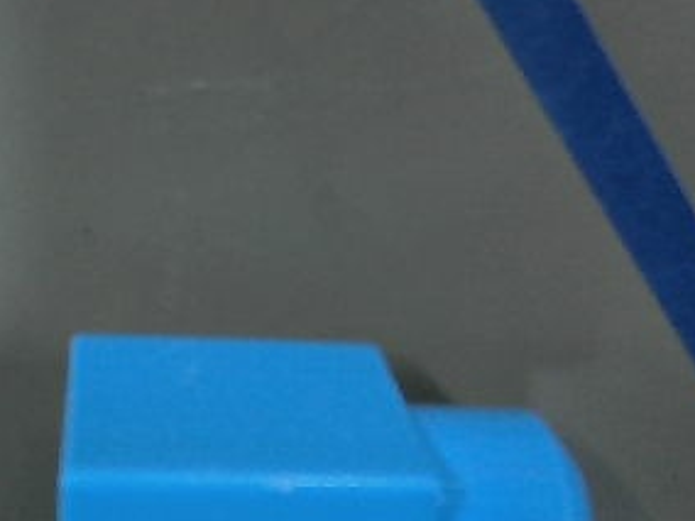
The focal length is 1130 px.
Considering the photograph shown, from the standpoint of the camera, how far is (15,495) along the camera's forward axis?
16.9cm

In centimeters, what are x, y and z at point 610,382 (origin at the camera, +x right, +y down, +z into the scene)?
(3.9, 1.8, 17.6)

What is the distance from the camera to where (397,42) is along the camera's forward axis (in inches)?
6.09

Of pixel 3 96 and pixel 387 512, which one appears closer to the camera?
pixel 387 512

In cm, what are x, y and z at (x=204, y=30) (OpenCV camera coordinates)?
(-1.9, -3.1, 15.0)

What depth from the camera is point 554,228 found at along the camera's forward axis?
16.7 cm

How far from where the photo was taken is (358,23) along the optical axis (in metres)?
0.15

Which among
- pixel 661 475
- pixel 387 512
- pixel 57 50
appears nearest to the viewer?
pixel 387 512

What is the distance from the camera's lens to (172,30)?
0.489 ft

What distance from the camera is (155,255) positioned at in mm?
158

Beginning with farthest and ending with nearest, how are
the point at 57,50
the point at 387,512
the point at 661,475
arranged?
the point at 661,475
the point at 57,50
the point at 387,512

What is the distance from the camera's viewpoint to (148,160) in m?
0.15

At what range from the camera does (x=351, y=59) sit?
6.07 inches

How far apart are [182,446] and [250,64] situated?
0.06m

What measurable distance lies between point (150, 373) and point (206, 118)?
0.04 metres

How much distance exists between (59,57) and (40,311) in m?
0.04

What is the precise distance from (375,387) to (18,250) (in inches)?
2.17

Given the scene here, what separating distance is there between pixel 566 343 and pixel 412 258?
0.03 metres

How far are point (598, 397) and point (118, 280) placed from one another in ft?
0.24

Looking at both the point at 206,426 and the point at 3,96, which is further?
the point at 3,96

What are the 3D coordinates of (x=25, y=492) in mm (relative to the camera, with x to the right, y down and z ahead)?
(-49, 35, 169)

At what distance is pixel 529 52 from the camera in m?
0.16

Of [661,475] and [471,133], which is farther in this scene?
[661,475]
